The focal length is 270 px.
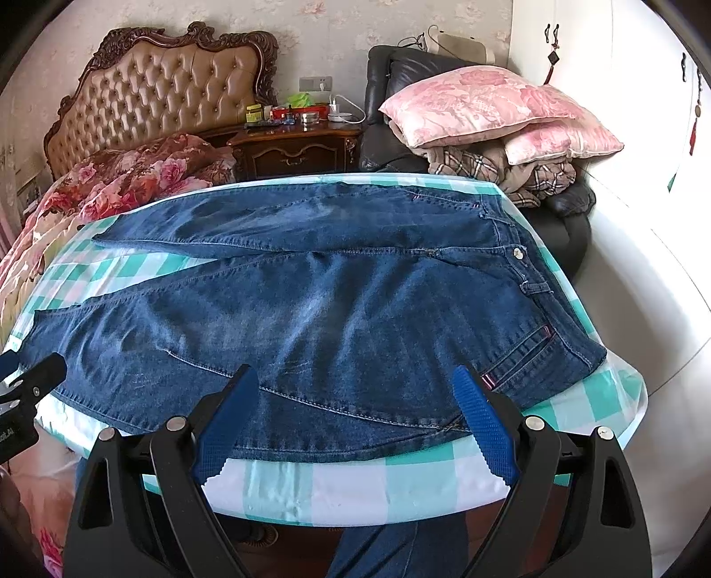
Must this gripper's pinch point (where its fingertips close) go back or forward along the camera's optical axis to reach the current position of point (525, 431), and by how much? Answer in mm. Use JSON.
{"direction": "back", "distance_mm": 63}

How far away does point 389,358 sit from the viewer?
0.248 metres

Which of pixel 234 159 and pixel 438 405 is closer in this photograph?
pixel 438 405

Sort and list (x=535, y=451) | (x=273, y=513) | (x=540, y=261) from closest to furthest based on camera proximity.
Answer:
(x=535, y=451)
(x=273, y=513)
(x=540, y=261)

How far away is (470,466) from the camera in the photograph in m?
0.186

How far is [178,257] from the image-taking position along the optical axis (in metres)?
0.370

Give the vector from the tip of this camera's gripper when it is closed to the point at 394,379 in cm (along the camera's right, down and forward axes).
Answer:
(3.1, 3.8, 10.3)

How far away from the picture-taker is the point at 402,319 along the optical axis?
0.905 feet

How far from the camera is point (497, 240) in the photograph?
1.171ft

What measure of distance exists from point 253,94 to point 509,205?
1367mm

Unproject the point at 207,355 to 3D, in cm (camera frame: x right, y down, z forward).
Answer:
(-15.3, 6.1, 24.6)

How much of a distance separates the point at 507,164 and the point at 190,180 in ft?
3.970

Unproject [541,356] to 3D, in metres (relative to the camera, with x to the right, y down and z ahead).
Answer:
(0.198, 0.066, 0.242)

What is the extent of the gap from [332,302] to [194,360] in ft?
0.528

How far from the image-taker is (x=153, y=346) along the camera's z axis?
0.249m

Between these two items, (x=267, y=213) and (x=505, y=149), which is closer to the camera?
(x=267, y=213)

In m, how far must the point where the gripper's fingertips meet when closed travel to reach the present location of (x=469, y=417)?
0.057

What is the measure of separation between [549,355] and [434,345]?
138 mm

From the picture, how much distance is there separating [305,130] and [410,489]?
48.98 inches

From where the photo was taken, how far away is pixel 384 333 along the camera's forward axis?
266 mm

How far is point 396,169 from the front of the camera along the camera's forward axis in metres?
0.707

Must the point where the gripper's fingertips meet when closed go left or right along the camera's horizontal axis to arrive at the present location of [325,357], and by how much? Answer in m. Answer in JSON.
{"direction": "left", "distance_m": 0.031}

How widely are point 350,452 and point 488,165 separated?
85.1 centimetres

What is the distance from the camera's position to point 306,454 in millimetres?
190

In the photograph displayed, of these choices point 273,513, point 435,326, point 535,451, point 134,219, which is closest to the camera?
point 535,451

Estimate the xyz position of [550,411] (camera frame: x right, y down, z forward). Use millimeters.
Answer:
(195, 118, 208)

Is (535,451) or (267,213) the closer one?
(535,451)
